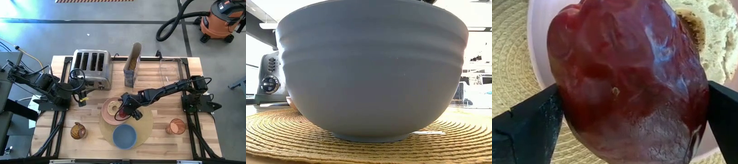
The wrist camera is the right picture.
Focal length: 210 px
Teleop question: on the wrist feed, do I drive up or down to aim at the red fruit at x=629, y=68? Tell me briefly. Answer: Camera frame says up.
